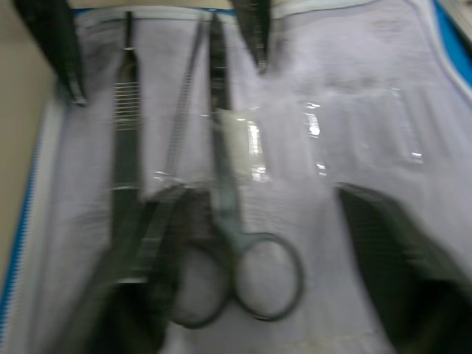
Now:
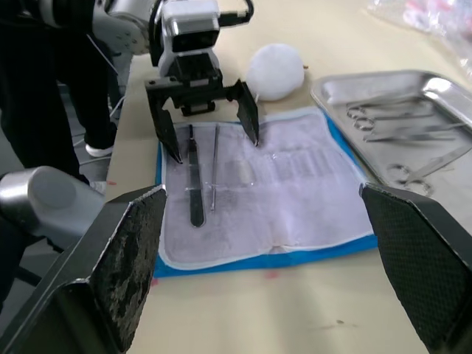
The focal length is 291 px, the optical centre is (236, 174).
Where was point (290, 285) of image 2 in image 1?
out of view
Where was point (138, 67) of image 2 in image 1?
out of view
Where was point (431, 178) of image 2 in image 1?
out of view
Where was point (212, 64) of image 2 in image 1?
out of view
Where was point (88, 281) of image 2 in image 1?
on the gripper
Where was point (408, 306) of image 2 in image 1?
on the gripper
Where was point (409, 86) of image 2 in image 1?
out of view
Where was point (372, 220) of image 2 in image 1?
on the gripper
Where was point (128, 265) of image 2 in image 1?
on the gripper
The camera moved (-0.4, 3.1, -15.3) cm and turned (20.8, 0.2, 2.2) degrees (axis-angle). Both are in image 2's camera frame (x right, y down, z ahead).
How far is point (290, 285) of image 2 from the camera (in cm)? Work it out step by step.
Same point in image 1: out of view, so can't triangulate
Estimated depth ≈ 19.7 cm
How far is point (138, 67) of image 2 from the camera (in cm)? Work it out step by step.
Same point in image 1: out of view, so can't triangulate
Estimated depth ≈ 39.1 cm
